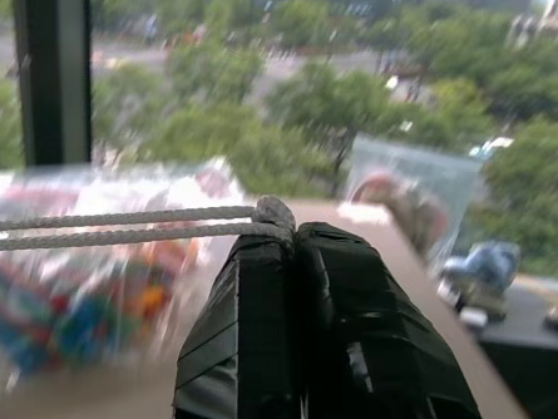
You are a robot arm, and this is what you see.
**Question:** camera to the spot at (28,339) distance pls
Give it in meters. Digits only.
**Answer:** 0.327

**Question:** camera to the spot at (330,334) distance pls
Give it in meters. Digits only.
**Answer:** 0.066

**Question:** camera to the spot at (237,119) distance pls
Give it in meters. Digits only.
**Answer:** 1.009

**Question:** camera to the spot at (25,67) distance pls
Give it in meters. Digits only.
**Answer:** 0.701

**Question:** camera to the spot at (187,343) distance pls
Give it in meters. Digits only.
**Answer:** 0.067

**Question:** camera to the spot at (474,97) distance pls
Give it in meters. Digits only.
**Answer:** 1.027

